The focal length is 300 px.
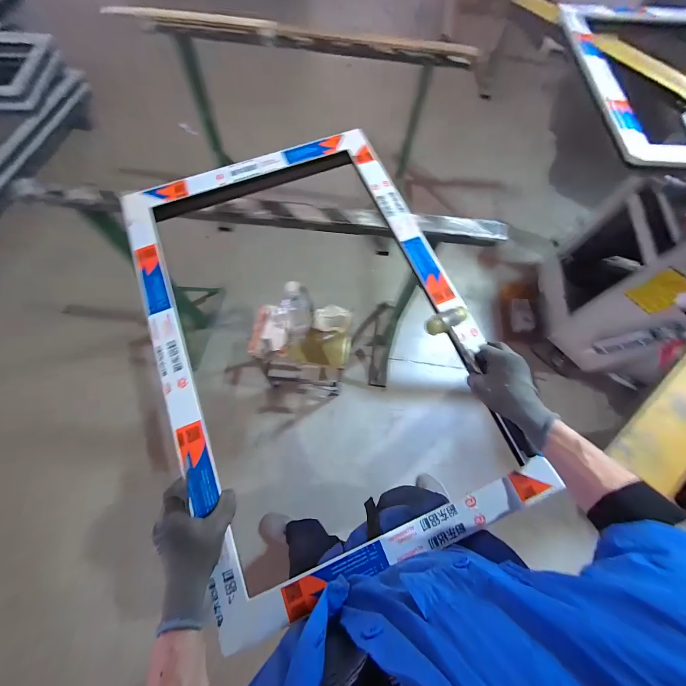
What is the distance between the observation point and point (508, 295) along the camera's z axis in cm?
179.1

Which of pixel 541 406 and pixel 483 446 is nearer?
pixel 541 406

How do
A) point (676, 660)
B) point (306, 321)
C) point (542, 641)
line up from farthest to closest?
point (306, 321) → point (542, 641) → point (676, 660)

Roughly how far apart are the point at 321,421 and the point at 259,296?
0.720m

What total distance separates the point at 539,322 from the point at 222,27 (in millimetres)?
2084

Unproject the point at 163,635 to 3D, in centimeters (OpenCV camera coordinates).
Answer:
(-22.0, 35.9, 36.5)

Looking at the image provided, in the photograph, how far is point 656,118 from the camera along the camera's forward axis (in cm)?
115.9

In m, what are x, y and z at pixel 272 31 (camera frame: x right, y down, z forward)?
(-0.276, -1.215, 1.161)

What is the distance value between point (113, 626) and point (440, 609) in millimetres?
1690

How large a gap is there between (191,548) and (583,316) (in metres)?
1.751

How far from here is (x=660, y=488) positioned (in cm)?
57.8

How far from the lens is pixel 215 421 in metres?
1.469

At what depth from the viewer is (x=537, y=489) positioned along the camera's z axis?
0.465 m

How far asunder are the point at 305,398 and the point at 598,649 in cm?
141.6

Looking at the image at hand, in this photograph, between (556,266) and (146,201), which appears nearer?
(146,201)

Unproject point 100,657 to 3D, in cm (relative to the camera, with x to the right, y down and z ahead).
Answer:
(-94.5, 122.8, 116.3)

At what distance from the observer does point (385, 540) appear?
443 mm

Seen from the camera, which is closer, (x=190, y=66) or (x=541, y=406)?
(x=541, y=406)

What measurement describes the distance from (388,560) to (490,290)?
173.1 cm

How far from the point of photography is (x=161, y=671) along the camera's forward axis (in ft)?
1.137

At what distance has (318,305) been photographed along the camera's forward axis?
161.2cm

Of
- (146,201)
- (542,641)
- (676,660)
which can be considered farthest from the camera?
(146,201)

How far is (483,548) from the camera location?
0.444 metres
